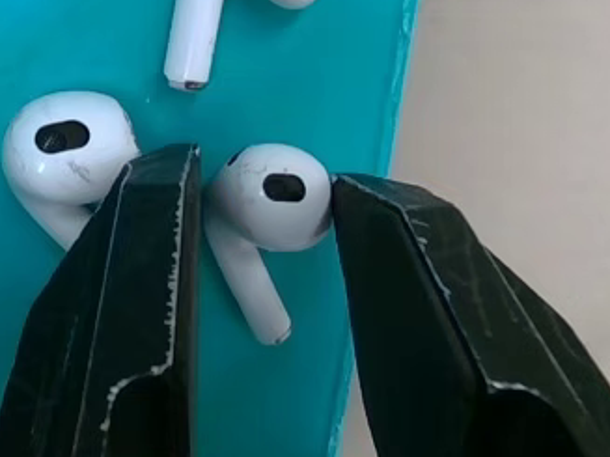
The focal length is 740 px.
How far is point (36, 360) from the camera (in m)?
0.063
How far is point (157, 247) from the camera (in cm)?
7.1
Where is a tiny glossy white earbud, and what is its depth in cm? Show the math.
Position in the image: (68, 142)
Opposite edges: (24, 208), (106, 95)
Span in pixels = √((106 - 24)² + (208 - 95)²) = 140 px
Physical span ≈ 1.8 cm
Distance from the camera = focal length × physical span / span in pixels = 740 × 1.8 / 140 = 9.5 cm
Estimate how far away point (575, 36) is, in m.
0.113
